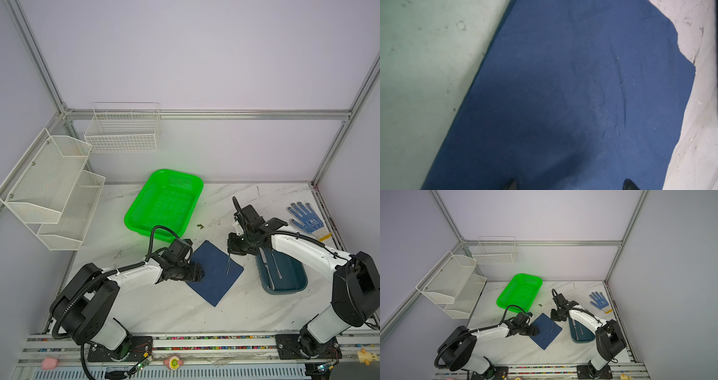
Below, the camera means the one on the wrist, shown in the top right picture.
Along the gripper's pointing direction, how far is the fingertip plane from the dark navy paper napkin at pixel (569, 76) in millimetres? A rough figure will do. 41 millimetres.
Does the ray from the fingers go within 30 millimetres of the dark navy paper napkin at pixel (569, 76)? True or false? False.
